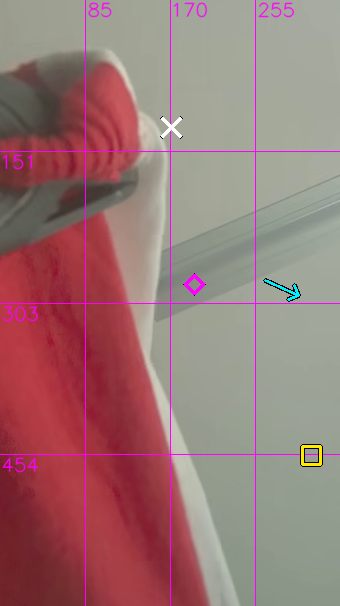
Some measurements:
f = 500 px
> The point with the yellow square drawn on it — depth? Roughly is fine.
around 0.68 m
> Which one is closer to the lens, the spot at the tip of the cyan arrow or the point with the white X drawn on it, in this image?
the point with the white X drawn on it
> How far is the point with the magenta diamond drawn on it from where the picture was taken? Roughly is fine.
around 0.51 m
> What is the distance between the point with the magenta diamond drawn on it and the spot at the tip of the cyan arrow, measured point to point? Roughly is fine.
around 0.11 m
